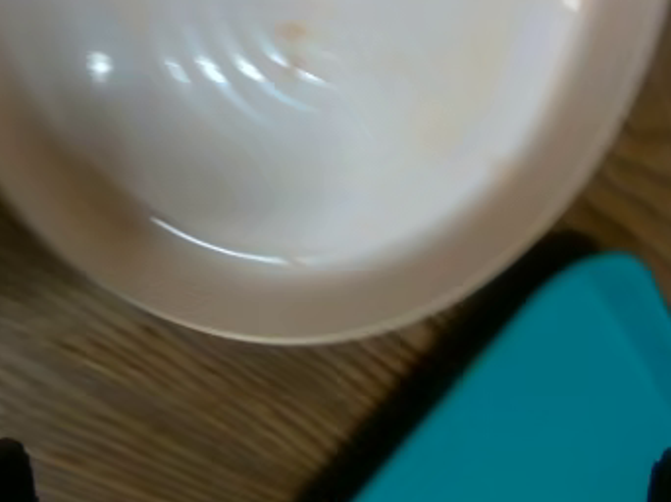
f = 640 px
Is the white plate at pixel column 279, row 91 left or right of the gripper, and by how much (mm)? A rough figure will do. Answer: 14 millimeters left
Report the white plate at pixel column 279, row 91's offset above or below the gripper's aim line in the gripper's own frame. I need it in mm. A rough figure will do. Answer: 38 millimeters up
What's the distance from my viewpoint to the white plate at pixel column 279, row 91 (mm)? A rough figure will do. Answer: 158 millimeters
